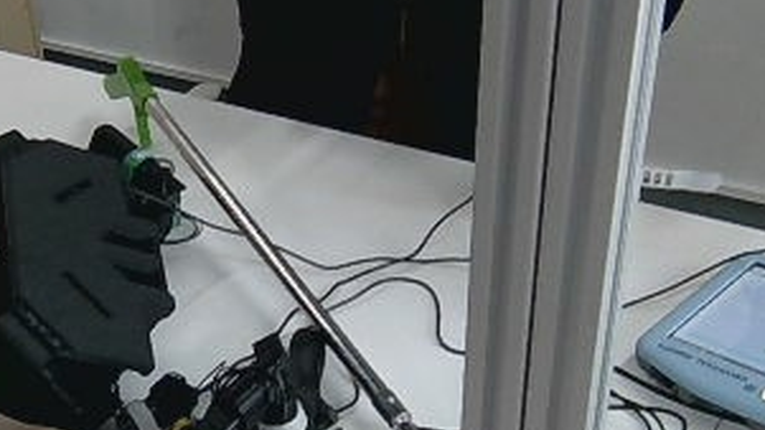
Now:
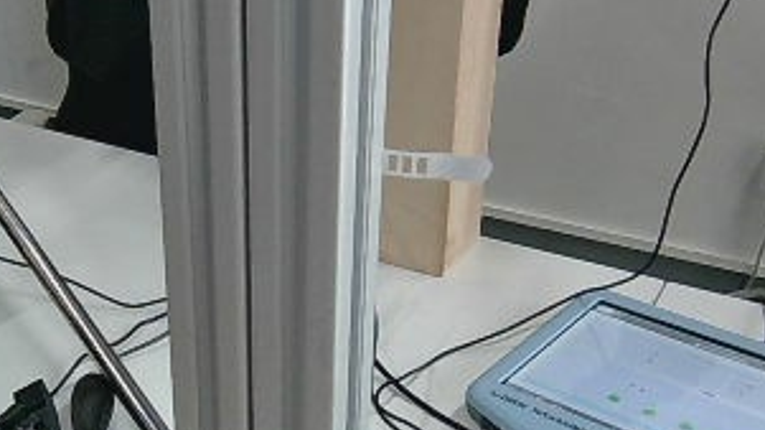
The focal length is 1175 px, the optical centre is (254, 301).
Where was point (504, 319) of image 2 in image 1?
[666, 278]
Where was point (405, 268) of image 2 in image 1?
hidden
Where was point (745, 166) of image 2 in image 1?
out of view
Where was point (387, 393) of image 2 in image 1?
hidden
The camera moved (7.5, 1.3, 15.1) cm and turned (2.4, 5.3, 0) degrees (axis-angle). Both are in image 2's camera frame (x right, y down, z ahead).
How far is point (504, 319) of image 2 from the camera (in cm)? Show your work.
Same point in image 1: (666, 278)
Lens distortion: small
Corrected for the turn = (666, 278) rotated by (-2.4, -5.3, 0) degrees = (547, 327)
Shift in x = 547 - 504 = 43 px
Pixels from centre = 547 - 254 = 293 px
Depth = (focal length * move right - pixels from centre * move ahead) / shift = (1175 * 7.5 - 293 * 15.1) / 43 = (8812.5 - 4424.3) / 43 = 4388.2 / 43 = 102.1 cm
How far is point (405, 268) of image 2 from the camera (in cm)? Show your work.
Same point in image 1: hidden, so can't triangulate
Estimated depth ≈ 112.0 cm
